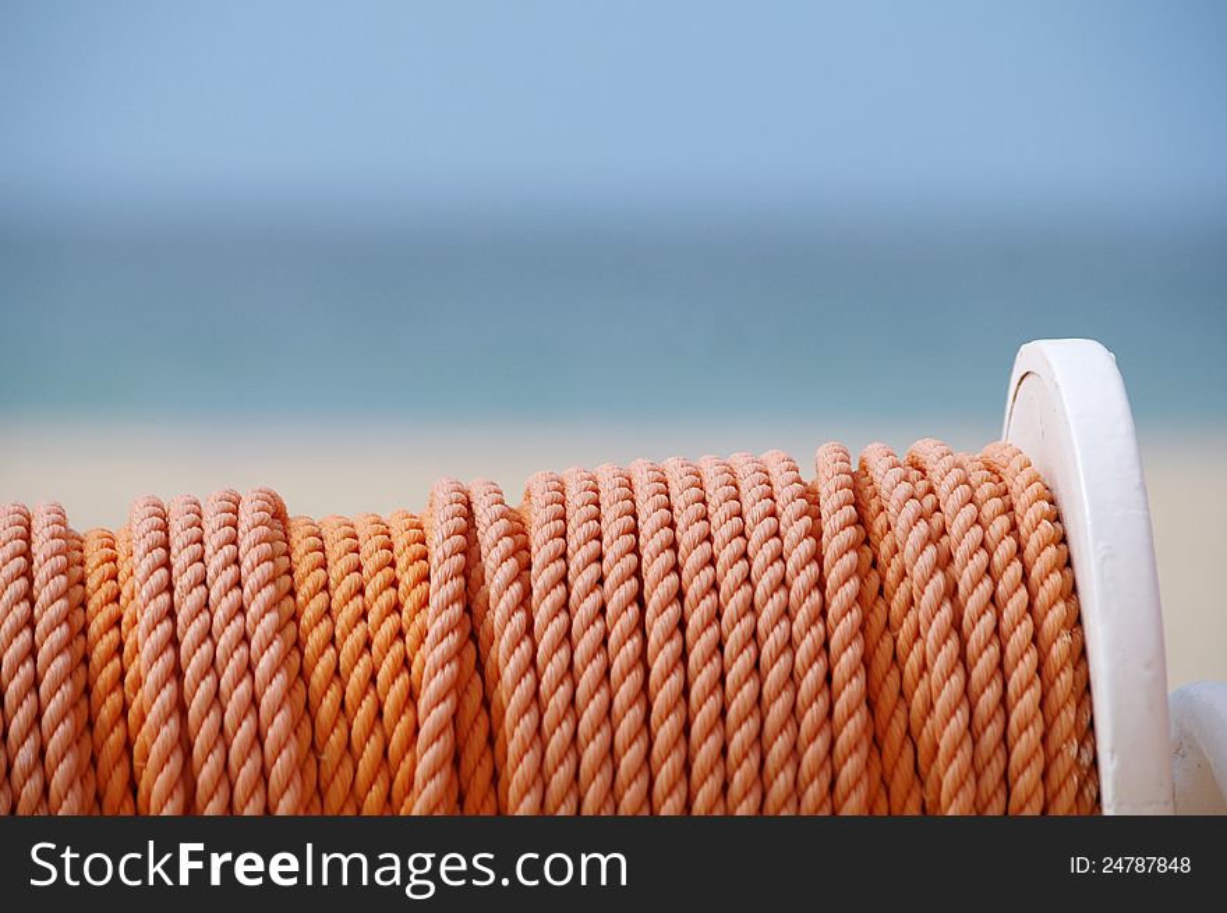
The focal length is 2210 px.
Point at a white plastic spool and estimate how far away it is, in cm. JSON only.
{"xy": [1104, 556], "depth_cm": 68.8}
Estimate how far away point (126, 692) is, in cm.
70.2
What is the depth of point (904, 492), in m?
0.724
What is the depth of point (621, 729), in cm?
68.8
